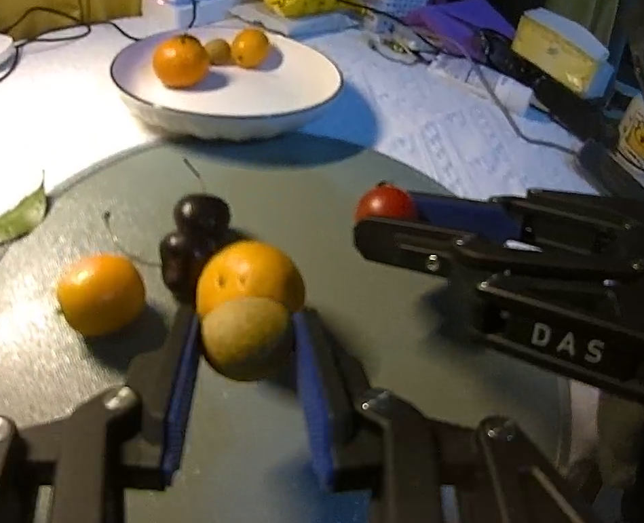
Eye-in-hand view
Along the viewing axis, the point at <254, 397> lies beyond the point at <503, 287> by 0.057 m.
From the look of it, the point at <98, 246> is 0.186 m from the camera.
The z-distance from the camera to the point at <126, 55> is 0.272 m.
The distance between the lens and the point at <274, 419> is 0.158 m.
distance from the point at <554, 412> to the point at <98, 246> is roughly 0.253 m
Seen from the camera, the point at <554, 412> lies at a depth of 0.188 m.
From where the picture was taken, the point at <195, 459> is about 0.139 m away.
